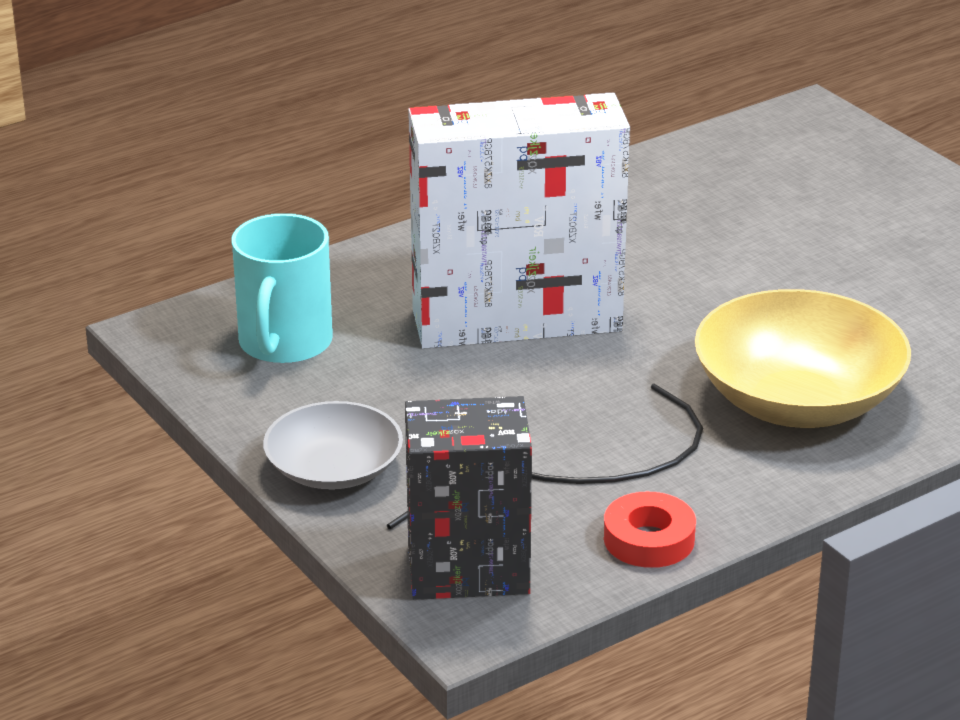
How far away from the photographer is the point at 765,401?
1.831 m

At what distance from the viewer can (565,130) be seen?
189.4cm

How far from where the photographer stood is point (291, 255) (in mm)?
1997

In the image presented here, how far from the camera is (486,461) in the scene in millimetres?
1646

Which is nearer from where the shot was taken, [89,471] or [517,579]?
[517,579]

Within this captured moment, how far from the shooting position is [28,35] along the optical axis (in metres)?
4.483

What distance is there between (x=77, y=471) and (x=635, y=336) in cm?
161.6

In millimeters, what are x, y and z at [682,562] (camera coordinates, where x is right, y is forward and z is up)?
(147, 1744, -147)

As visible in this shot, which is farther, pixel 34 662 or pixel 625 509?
pixel 34 662

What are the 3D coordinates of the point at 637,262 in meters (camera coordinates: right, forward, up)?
(0.138, 2.099, 0.085)

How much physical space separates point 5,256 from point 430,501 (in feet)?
7.929

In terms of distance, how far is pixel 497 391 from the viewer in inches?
76.01

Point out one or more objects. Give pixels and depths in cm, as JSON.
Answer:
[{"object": "box", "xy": [518, 219], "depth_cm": 192.9}]

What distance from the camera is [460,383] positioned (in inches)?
76.39

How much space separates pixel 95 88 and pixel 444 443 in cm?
294.4

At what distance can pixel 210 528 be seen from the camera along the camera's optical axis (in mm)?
3326

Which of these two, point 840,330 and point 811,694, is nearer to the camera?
point 811,694

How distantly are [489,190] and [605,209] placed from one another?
98mm
